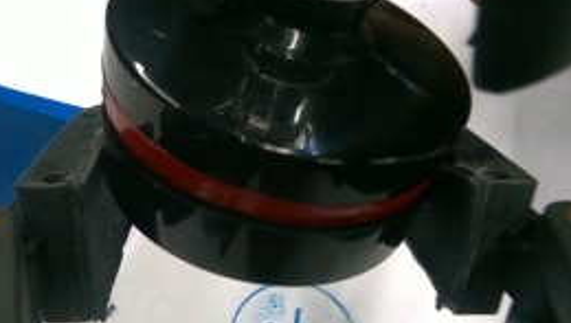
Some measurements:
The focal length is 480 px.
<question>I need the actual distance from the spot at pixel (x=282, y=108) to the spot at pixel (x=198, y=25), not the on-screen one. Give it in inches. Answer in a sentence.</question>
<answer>A string stretched from the spot at pixel (x=282, y=108) to the spot at pixel (x=198, y=25) would measure 0.7 in.</answer>
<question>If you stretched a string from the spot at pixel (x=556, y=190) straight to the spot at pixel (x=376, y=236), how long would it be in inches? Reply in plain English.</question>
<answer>Straight-line distance, the spot at pixel (x=556, y=190) to the spot at pixel (x=376, y=236): 6.1 in.</answer>
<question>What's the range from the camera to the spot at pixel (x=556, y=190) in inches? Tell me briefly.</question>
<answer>The spot at pixel (x=556, y=190) sits 7.7 in from the camera.</answer>
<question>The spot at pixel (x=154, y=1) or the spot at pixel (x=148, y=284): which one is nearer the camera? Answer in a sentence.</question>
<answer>Of the spot at pixel (x=154, y=1) and the spot at pixel (x=148, y=284), the lower depth value goes to the spot at pixel (x=154, y=1).</answer>
